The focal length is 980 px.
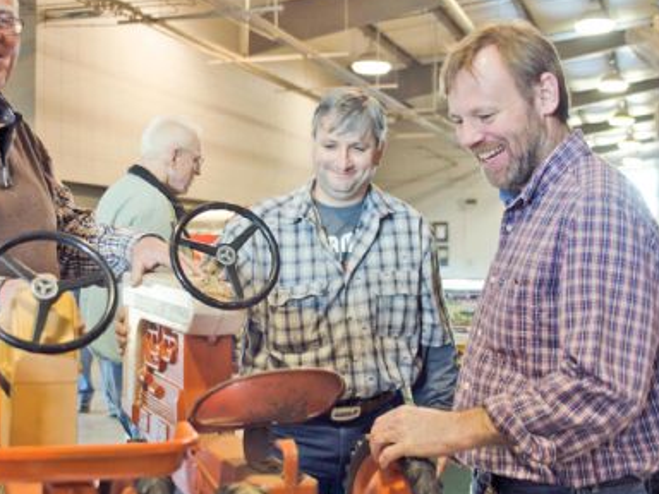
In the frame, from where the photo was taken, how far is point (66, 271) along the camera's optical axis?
6.49 ft

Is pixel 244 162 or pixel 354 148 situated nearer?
pixel 354 148

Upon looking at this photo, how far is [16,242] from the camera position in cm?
114

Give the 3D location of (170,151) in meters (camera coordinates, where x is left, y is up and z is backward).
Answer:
(0.67, 0.40, -4.08)

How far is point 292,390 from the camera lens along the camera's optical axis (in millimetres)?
1573

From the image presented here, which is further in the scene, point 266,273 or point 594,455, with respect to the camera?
point 266,273

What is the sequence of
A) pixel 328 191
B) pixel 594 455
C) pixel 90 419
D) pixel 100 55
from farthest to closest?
pixel 100 55, pixel 90 419, pixel 328 191, pixel 594 455

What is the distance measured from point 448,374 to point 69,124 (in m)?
8.20

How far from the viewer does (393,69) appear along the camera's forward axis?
17.4 meters

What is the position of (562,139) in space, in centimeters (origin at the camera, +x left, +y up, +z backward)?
(-39, 18, -166)

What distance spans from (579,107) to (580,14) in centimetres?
606

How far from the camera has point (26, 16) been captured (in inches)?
367

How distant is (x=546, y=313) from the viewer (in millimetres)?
1527

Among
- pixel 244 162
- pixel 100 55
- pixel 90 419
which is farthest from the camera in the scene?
pixel 244 162

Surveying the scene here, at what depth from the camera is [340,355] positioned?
2237 millimetres

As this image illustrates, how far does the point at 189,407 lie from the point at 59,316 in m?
0.58

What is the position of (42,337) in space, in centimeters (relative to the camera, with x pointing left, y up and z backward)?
(35, -11, -119)

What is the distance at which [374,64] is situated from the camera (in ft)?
39.4

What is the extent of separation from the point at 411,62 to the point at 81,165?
8.76 meters

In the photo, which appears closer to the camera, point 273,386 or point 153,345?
point 273,386

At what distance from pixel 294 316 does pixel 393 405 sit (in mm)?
312

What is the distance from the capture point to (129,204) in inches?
152

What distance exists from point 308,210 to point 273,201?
10 cm
